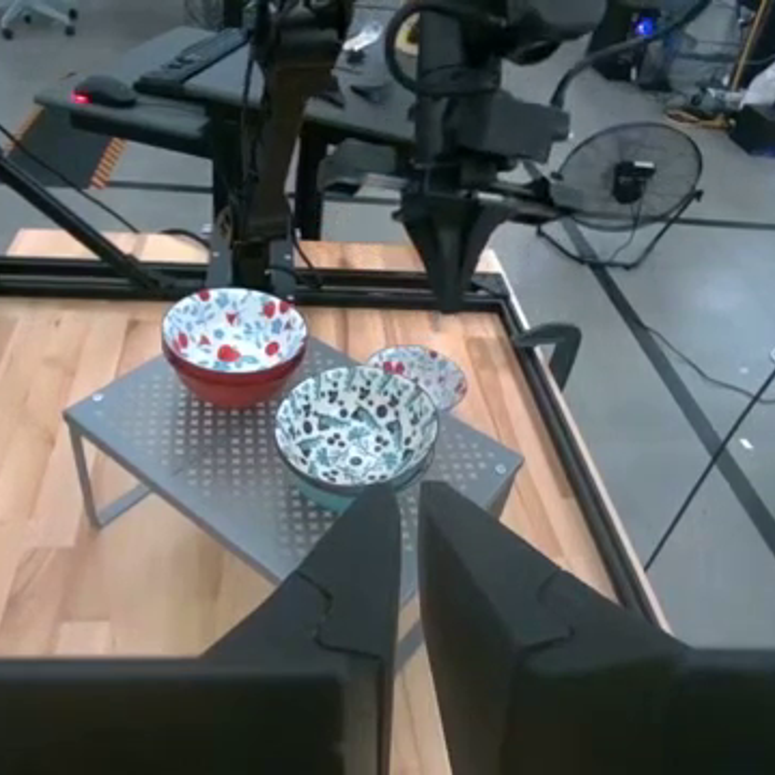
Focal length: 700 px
Q: Give the along-axis distance from the fingertip plane to the teal-patterned mini bowl at (358,416).
A: 36.9 cm.
